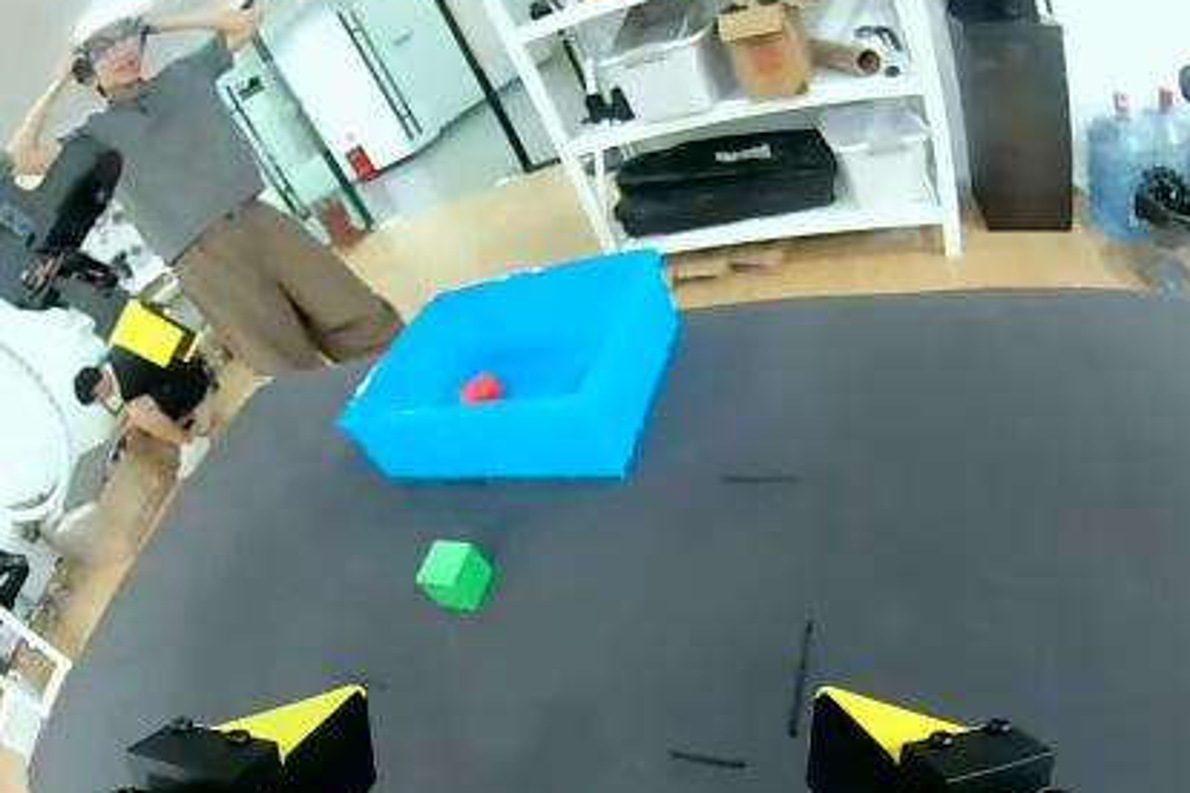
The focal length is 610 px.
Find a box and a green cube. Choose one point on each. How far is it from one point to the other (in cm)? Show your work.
Box: pixel (564, 435), depth ≈ 36.7 cm
Green cube: pixel (449, 573), depth ≈ 35.1 cm
Gap across the image ≈ 10.7 cm
Depth gap = 36.7 - 35.1 = 1.6 cm
Total distance = √(gap across the image² + depth gap²) = √(10.7² + 1.6²) = 10.8 cm
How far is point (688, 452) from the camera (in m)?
0.383
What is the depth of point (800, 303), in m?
0.441
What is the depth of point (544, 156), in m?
3.321
